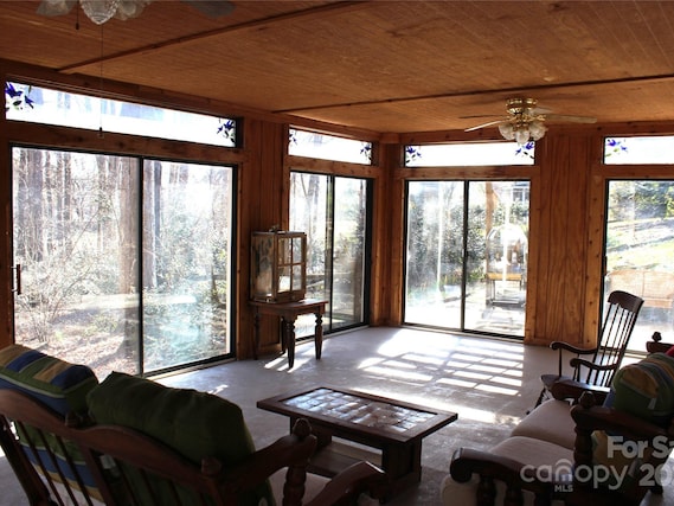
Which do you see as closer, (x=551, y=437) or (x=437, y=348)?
(x=551, y=437)

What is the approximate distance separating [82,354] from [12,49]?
2.32 m

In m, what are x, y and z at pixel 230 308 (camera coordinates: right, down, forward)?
(-1.06, 0.55, 6.23)

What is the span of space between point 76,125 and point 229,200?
170 cm

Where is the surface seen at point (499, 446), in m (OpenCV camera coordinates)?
(0.77, 0.92, 2.96)

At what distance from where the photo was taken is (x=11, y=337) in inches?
177

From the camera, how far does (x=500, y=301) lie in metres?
7.56

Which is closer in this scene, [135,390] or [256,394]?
[135,390]

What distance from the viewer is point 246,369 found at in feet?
19.4

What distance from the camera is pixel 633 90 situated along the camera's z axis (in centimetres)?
481

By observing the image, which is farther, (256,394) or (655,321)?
(655,321)

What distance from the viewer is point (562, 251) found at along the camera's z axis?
7024mm

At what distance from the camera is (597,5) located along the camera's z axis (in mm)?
2873

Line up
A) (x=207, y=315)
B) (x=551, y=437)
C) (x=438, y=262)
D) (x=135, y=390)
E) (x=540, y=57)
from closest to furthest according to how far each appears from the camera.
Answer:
(x=135, y=390) < (x=551, y=437) < (x=540, y=57) < (x=207, y=315) < (x=438, y=262)

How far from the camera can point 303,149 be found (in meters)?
6.97

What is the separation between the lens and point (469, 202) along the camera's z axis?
7669 mm

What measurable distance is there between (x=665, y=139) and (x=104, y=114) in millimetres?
5536

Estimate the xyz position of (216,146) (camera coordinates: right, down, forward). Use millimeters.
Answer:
(-1131, -999, 5886)

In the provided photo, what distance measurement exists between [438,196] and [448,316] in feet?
5.05

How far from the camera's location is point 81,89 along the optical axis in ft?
15.9

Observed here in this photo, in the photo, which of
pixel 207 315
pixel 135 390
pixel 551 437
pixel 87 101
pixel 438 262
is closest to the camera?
pixel 135 390

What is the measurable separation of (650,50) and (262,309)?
4.02 meters

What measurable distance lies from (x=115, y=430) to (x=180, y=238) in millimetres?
4123
